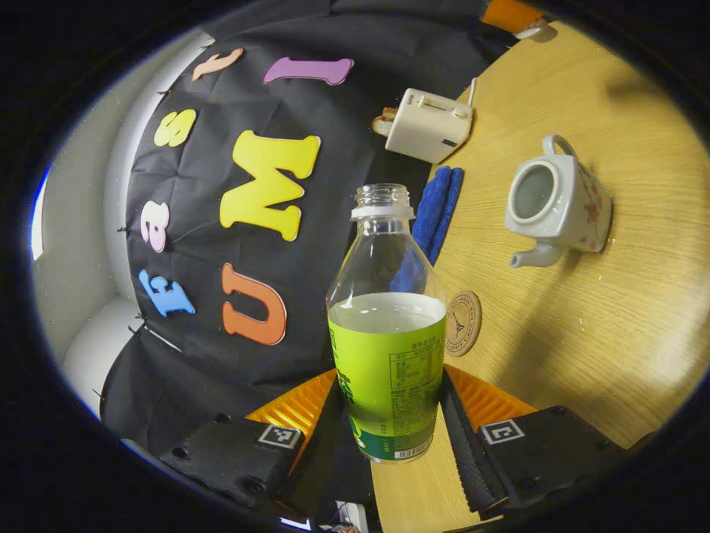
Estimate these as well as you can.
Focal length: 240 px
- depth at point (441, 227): 0.382 meters.
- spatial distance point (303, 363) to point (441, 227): 0.653 meters.
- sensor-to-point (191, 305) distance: 0.735 meters.
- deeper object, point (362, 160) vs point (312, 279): Point (312, 279).
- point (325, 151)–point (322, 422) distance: 0.614 meters.
